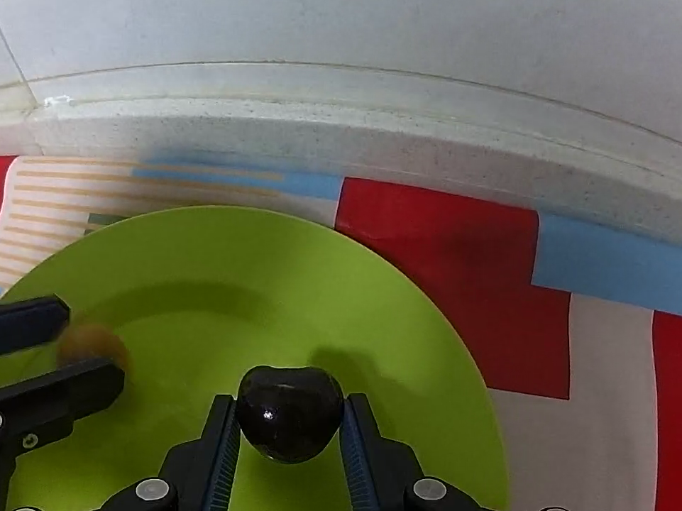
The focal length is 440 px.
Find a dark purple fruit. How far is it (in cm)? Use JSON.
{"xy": [289, 411], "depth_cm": 10.7}
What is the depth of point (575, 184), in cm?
15.1
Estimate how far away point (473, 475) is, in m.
0.114
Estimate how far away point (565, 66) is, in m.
0.126
